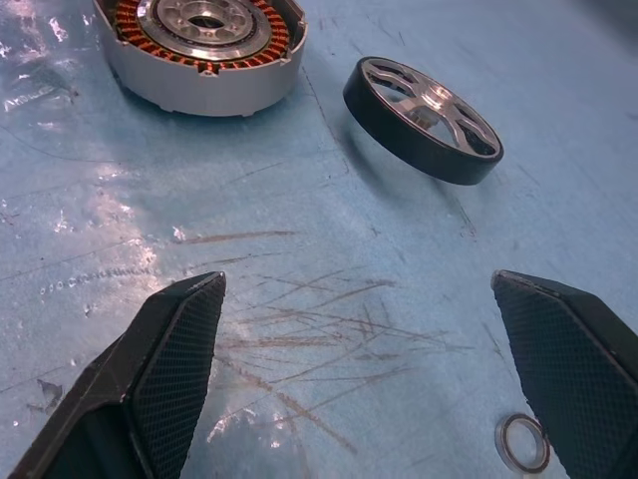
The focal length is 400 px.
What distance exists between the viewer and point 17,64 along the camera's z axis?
6.88 inches

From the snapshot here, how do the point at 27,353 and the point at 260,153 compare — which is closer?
the point at 27,353

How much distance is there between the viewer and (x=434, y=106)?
184mm

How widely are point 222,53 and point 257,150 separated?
0.044 metres

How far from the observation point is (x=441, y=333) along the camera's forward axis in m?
0.160

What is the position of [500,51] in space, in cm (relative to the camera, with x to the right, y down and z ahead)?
(14.2, -14.5, 29.7)

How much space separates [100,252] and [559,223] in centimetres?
22.6

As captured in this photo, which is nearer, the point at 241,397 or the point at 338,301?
the point at 241,397

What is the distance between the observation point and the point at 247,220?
16.5cm

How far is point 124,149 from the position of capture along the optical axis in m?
0.167

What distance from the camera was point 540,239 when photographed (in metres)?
0.204

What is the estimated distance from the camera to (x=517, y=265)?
0.191 m

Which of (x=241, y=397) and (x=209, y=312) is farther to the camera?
(x=241, y=397)

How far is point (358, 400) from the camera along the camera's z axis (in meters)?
0.139

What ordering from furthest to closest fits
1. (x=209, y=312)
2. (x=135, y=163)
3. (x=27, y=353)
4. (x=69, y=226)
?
(x=135, y=163) → (x=69, y=226) → (x=27, y=353) → (x=209, y=312)

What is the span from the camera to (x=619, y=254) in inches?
8.42

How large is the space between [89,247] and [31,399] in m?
0.052

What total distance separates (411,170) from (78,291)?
0.160m

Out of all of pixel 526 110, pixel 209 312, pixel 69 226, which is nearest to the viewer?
pixel 209 312

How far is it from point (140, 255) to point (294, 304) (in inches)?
2.38

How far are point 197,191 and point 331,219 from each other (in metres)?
0.059

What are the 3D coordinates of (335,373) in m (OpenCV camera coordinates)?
(0.007, 0.048, 0.141)

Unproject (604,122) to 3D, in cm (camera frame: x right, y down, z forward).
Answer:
(21.2, -8.7, 28.3)
